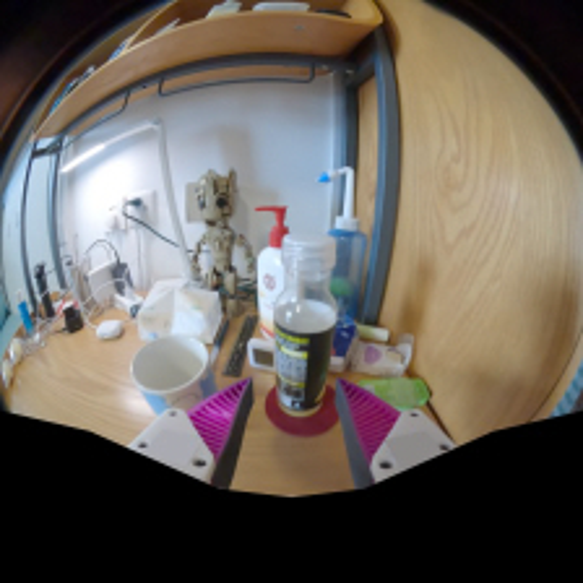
> For this photo, is the blue-topped bottle at (x=342, y=240) or the red nozzle at (x=277, y=232) closer to the camera?
A) the red nozzle B) the blue-topped bottle
A)
> Tell me how far into the scene the white mug at (x=175, y=373) sits, measured from the camera.
A) 123.5 centimeters B) 39.0 centimeters C) 69.4 centimeters D) 21.9 centimeters
D)
> Which one is less deep in the scene, the round dark-red coaster at (x=303, y=425) or the dark bottle at (x=305, y=355)?
A) the round dark-red coaster B) the dark bottle
B)
> Distance, the blue-topped bottle at (x=342, y=240) to the round dark-red coaster at (x=303, y=425)?
A) 199.4 centimeters B) 25.9 centimeters C) 51.1 centimeters D) 101.0 centimeters
B)
